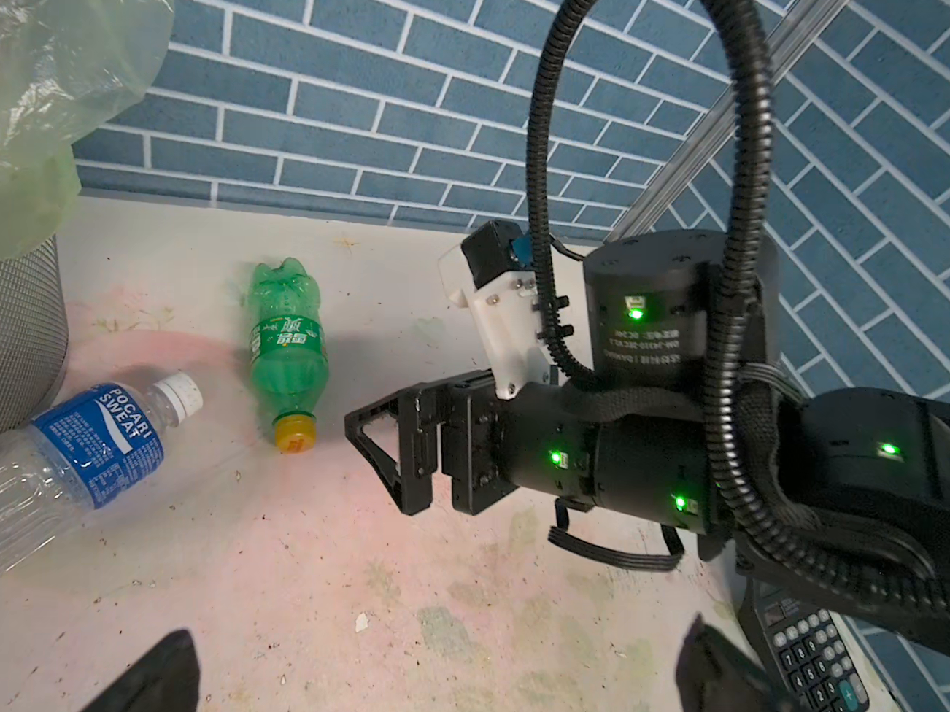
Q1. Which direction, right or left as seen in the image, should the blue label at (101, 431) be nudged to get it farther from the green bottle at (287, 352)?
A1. left

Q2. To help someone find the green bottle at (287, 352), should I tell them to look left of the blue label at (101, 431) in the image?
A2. no

